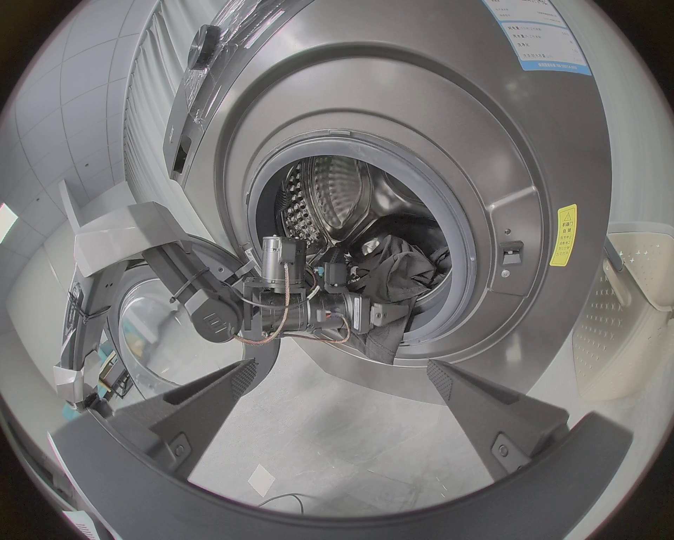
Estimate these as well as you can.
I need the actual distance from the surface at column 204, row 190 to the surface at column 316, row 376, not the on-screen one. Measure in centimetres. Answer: 68.5
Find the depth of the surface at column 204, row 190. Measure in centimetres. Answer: 26.1
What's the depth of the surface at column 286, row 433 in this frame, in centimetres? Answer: 47.4
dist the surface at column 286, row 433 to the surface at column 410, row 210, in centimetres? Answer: 78.0
